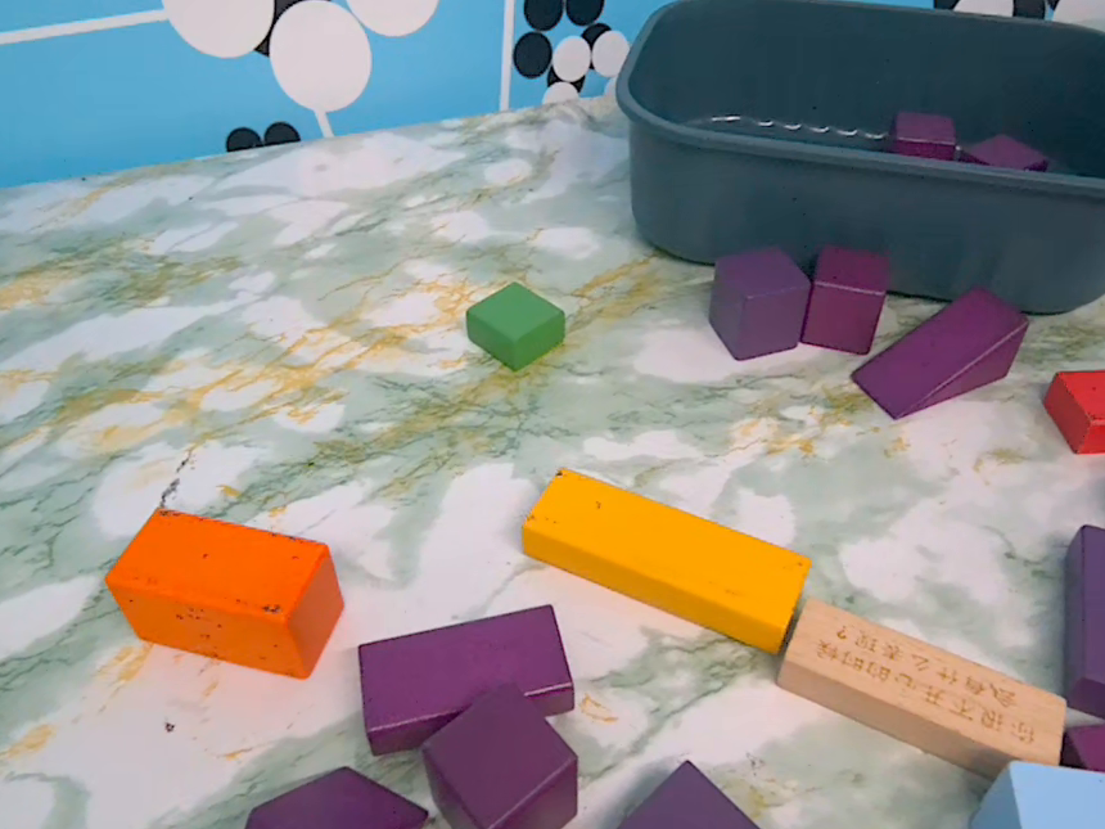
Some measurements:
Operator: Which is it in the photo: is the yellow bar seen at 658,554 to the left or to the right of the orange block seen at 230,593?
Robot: right
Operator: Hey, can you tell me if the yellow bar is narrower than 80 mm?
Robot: Yes.
